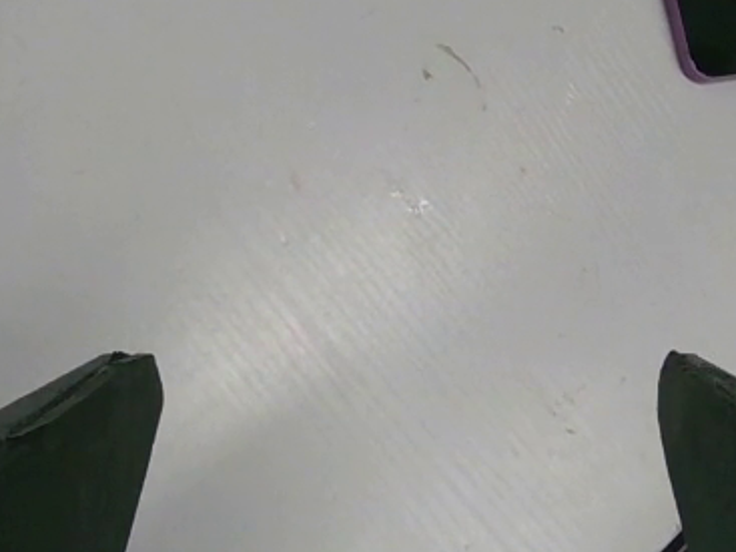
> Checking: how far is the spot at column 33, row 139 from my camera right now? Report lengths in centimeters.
Looks like 34.3 centimeters.
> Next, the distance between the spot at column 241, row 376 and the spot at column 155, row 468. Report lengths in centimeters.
Somewhere around 4.8 centimeters.
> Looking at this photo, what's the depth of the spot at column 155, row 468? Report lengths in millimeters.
Roughly 339 millimeters.
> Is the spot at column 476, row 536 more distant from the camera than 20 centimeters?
yes
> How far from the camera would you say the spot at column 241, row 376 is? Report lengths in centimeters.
Close to 35.1 centimeters.
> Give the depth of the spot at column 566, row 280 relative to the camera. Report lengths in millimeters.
Close to 391 millimeters.
